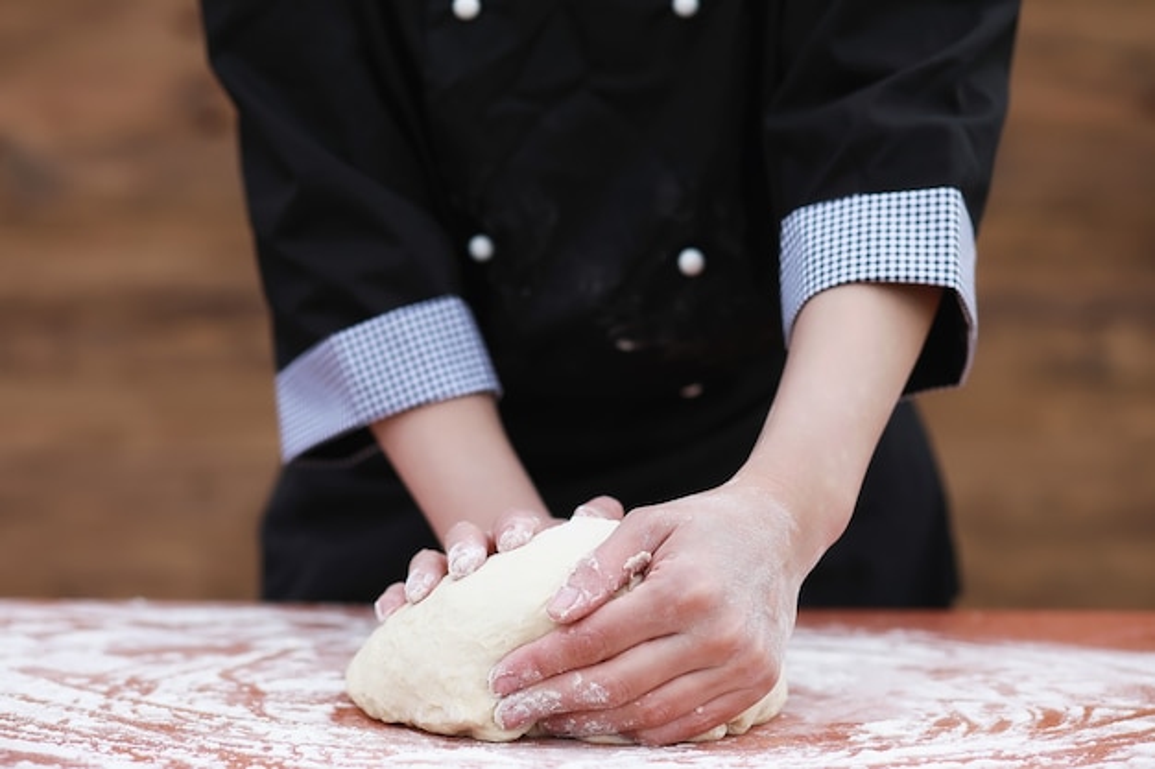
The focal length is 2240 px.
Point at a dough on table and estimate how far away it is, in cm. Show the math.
Pixel: (482, 633)
Opposite edges: (345, 674), (785, 677)
Apparent size = sqrt((785 - 345)^2 + (677 - 674)^2) = 440 px
True size: about 23.0 cm
Distance from the camera = focal length * true size / apparent size = 2240 * 23.0 / 440 = 117.1 cm
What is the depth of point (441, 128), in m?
1.407
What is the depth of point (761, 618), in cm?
111.3
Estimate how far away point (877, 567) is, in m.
1.605
